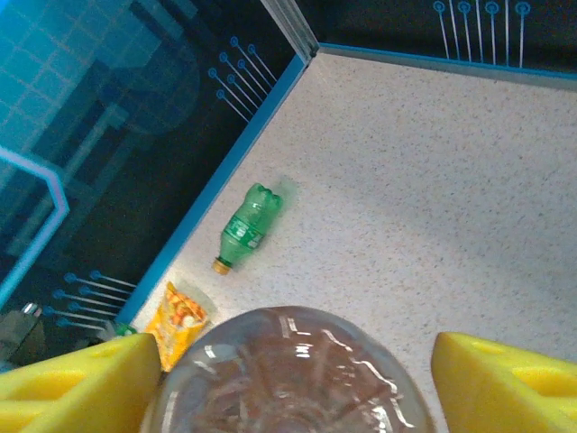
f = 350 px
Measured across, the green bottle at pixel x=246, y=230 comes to 6.4 cm.
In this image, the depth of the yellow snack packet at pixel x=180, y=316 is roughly 59.4 cm.
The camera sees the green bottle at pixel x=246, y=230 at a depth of 56.7 cm.
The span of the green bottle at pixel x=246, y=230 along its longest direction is 14.6 cm.
